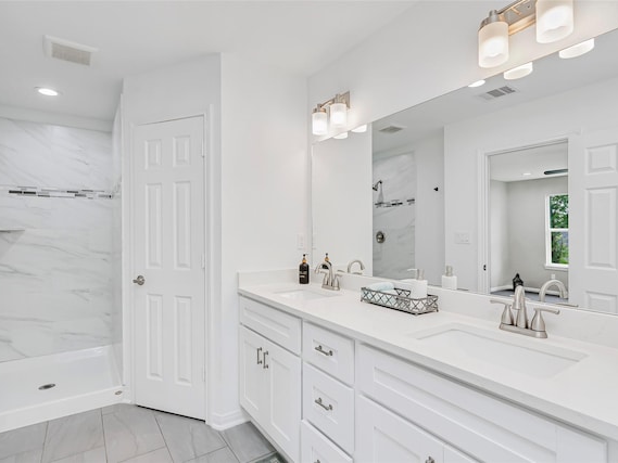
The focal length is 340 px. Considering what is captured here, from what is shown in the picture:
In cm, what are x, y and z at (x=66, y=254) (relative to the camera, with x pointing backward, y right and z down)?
(-336, -242, 23)

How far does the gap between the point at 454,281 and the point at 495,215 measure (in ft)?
1.17

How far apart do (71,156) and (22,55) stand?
140 centimetres

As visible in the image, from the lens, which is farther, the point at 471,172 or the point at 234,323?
the point at 234,323

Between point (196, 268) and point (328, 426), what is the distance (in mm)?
1317

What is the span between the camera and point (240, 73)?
2.25 meters

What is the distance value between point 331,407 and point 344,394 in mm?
119

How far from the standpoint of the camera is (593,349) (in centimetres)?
110

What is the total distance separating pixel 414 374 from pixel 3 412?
270 centimetres

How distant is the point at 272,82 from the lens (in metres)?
2.38

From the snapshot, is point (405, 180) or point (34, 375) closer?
point (405, 180)

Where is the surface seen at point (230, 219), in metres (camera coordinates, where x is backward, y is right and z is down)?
(-2.20, -0.51, -0.08)

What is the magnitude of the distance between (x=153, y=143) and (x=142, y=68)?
521 millimetres

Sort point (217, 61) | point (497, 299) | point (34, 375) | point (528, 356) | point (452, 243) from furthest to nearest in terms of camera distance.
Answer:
point (34, 375) → point (217, 61) → point (452, 243) → point (497, 299) → point (528, 356)

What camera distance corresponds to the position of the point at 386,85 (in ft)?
6.36

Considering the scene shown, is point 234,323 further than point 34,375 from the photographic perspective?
No

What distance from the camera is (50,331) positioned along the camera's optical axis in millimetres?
3277

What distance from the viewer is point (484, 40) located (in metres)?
1.36

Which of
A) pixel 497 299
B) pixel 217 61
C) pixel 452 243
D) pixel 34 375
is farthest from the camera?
pixel 34 375

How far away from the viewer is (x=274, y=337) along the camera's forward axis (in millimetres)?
1813

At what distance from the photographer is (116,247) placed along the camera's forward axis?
9.92 ft

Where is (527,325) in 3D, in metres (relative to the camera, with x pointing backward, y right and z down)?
(-1.26, 0.80, 0.34)

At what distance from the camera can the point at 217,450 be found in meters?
1.94
